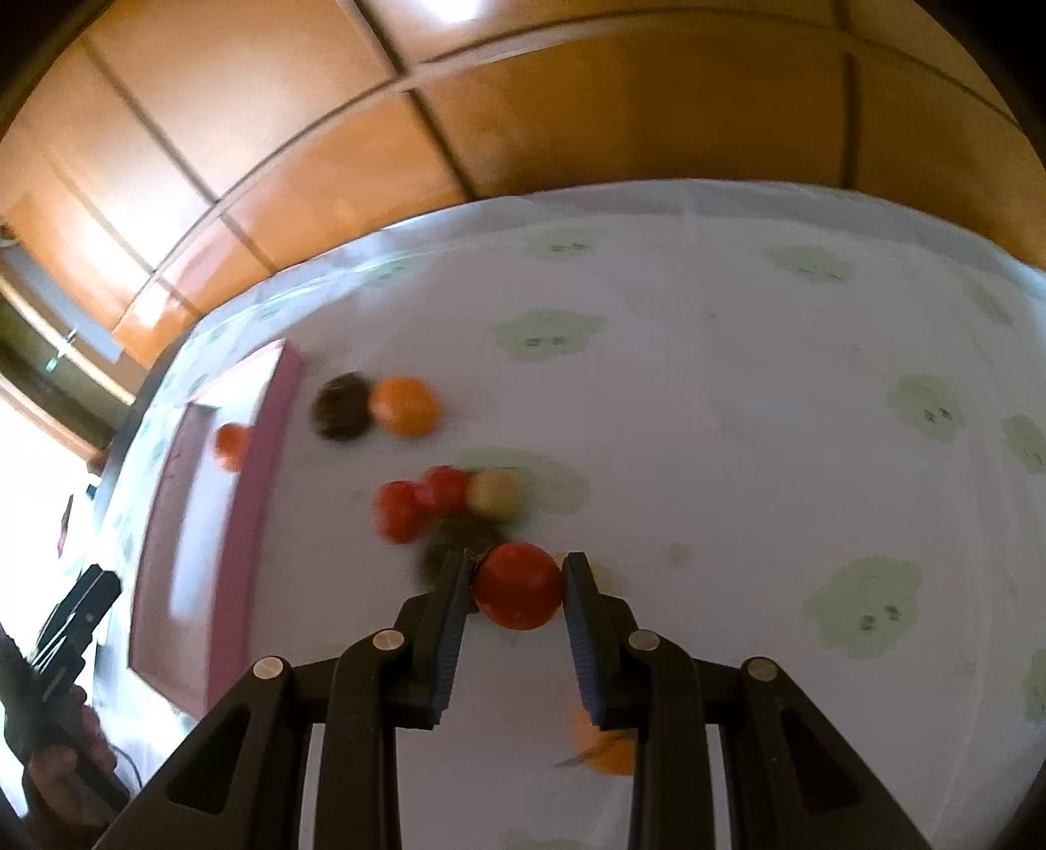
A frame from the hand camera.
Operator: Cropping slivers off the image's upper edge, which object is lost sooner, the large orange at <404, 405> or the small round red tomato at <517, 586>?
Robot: the large orange
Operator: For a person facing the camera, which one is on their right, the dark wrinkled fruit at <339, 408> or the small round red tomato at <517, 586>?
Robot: the dark wrinkled fruit
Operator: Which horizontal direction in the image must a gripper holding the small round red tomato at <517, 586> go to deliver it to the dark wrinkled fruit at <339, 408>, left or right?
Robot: left
